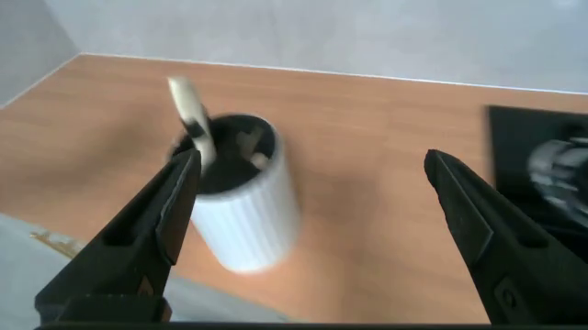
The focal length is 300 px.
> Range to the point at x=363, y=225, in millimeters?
488 mm, roughly.
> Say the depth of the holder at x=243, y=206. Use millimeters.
Around 360 mm.
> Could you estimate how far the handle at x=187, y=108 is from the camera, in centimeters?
Close to 30.9 cm.
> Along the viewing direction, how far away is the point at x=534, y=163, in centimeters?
Approximately 50.7 cm.
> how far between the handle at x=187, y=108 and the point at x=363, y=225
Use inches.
Straight line: 12.8 in.
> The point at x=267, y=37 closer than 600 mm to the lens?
no
